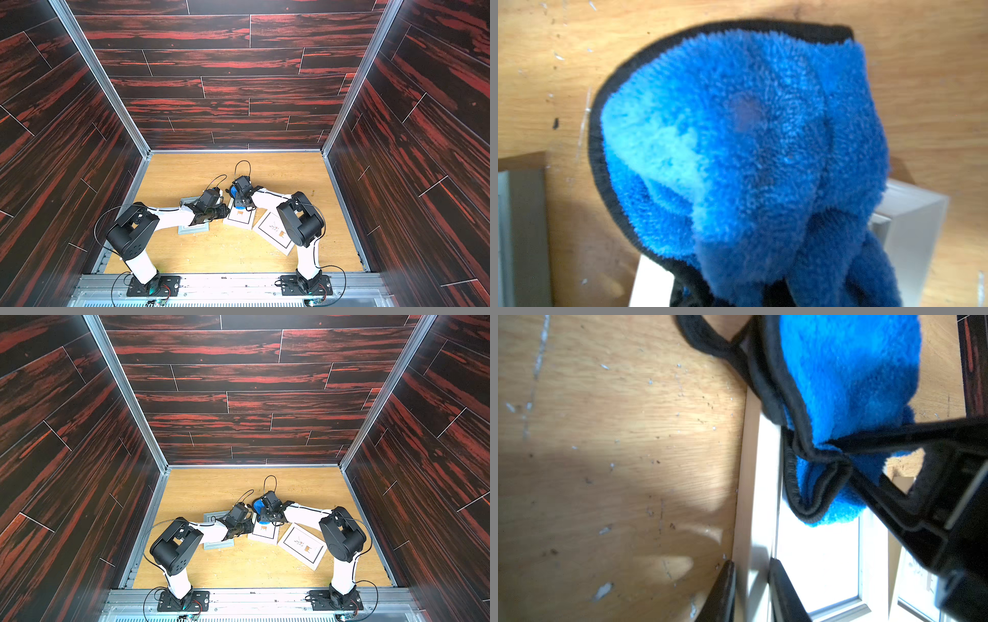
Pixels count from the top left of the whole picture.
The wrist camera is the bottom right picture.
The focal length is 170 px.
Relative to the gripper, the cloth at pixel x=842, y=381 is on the right.
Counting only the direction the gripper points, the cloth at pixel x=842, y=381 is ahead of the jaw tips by 4 cm.
